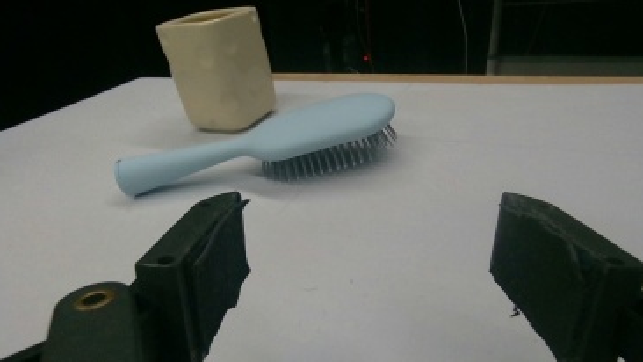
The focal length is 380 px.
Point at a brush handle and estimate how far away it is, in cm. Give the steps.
Pixel: (148, 171)
Endpoints: (116, 179), (228, 159)
Span in the image = √((228 − 116)² + (179 − 159)²) = 114 px
Physical span ≈ 8.6 cm
Distance from the camera = focal length × physical span / span in the image = 380 × 8.6 / 114 = 28.7 cm
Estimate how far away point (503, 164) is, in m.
0.28
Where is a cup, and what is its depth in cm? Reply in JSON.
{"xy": [211, 41], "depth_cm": 34.0}
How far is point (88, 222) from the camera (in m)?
0.28
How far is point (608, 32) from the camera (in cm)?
135.0
